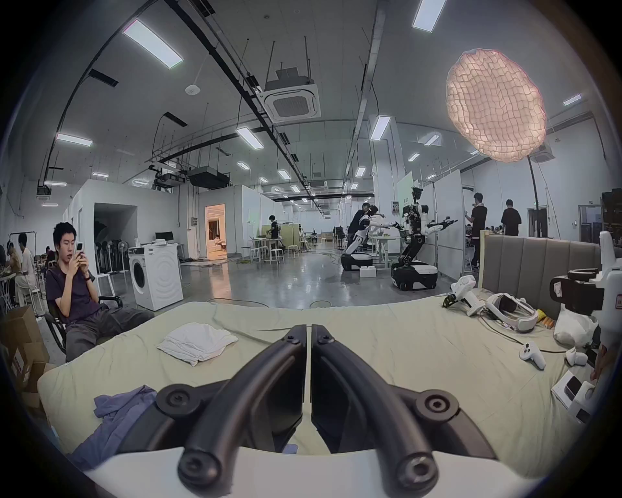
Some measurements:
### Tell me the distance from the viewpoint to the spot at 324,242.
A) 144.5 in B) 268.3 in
B)

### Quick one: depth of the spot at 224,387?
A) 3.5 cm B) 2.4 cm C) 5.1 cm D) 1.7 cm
C)

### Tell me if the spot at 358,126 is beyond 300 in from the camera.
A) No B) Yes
A)

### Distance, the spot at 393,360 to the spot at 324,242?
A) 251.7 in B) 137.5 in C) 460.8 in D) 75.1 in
A)

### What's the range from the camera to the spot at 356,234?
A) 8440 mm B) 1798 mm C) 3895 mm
C)

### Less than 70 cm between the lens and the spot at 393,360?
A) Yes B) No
A)

